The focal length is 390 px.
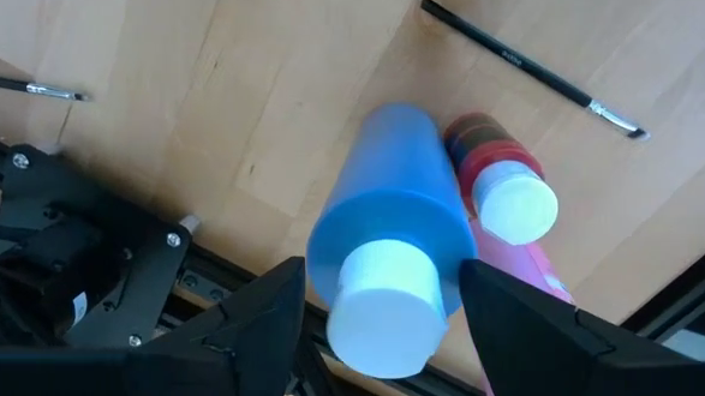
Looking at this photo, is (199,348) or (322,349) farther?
(322,349)

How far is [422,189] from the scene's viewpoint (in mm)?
106

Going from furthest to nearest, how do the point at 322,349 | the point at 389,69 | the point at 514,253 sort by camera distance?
1. the point at 322,349
2. the point at 389,69
3. the point at 514,253

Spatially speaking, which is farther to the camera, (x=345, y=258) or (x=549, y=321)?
(x=345, y=258)

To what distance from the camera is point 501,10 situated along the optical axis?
0.202 m

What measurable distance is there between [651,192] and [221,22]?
0.881ft

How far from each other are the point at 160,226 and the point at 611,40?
0.921 feet

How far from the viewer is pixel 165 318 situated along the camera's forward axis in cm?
28.5

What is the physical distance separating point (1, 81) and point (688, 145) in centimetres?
41.4

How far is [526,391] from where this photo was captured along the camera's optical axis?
0.075m

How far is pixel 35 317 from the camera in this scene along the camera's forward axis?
20.1cm

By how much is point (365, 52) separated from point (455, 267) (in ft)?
0.493

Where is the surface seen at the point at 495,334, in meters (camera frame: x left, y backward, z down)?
(-0.032, -0.086, 0.031)

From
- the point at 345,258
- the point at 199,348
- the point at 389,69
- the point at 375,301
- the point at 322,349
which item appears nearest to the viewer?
the point at 199,348

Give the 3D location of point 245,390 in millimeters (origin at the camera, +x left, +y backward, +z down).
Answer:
(17, -61, 31)

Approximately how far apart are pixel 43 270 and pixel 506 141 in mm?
247

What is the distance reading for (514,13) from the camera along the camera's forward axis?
0.662 feet

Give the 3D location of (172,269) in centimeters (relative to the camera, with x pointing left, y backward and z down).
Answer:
(12.2, -25.8, 4.8)

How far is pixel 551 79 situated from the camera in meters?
0.210

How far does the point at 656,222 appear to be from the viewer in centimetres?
23.7

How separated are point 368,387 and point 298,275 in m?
0.254

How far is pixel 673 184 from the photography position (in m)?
0.227

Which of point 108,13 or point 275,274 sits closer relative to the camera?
point 275,274
